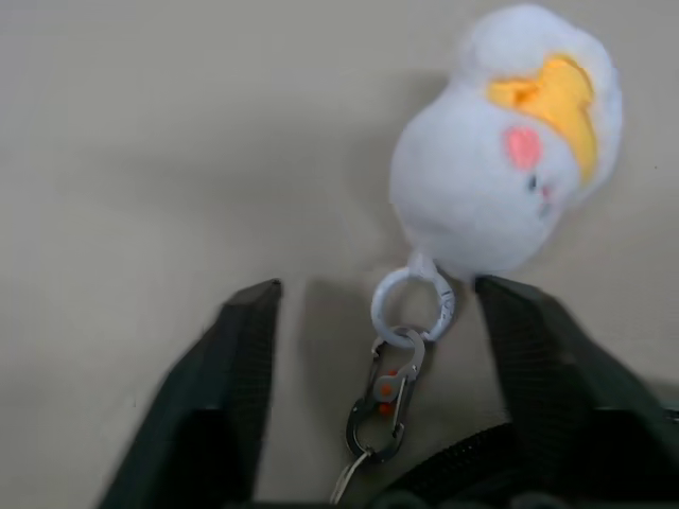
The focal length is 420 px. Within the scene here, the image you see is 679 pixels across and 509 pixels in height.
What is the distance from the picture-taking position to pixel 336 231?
0.12m

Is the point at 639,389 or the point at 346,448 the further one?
the point at 346,448

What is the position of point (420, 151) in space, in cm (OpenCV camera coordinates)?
(1.9, -2.2, 9.1)

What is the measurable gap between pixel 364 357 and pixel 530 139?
0.06 m

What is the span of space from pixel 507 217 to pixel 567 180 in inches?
0.70

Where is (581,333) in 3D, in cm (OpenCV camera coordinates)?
(4.3, 1.4, 7.3)

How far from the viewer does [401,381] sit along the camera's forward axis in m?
0.10

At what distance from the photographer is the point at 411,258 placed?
0.370 feet

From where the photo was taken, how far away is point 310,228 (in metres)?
0.12

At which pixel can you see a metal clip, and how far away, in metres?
(384, 403), 0.103 metres

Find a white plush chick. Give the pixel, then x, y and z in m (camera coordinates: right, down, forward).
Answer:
[500,159], at (0.035, -0.020, 0.087)

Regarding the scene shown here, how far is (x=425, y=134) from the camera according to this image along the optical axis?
0.298 ft

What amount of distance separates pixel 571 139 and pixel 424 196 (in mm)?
36

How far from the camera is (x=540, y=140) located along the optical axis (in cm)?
9.0

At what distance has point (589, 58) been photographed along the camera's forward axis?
0.334 feet

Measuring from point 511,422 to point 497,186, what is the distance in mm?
48

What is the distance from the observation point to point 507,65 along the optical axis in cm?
9.7

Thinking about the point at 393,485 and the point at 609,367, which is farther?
the point at 393,485
